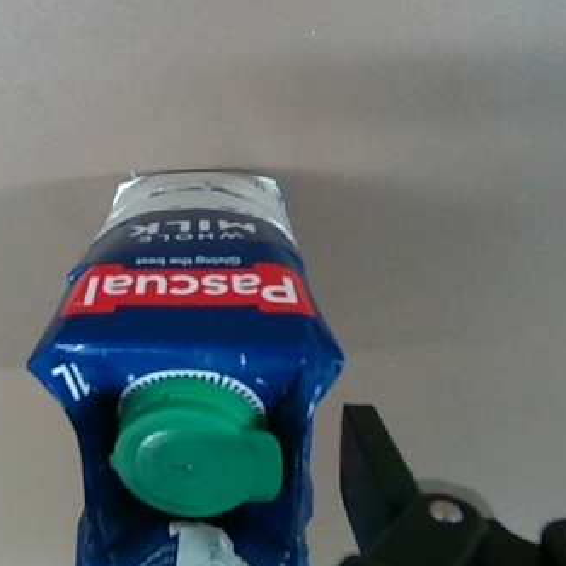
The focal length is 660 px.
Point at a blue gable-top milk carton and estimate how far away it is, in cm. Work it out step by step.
Location: (188, 355)
Opposite edges: (45, 385), (329, 385)
Apparent size = 329 − 45 = 284 px
True size ≈ 5.8 cm
Depth = focal length × true size / apparent size = 660 × 5.8 / 284 = 13.5 cm
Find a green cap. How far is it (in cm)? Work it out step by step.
Location: (196, 454)
Opposite edges: (119, 433), (281, 467)
Apparent size = √((281 − 119)² + (467 − 433)²) = 166 px
True size ≈ 3.3 cm
Depth = focal length × true size / apparent size = 660 × 3.3 / 166 = 13.1 cm
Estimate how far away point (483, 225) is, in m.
0.322
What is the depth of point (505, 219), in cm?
32.2
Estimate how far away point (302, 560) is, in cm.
13.9
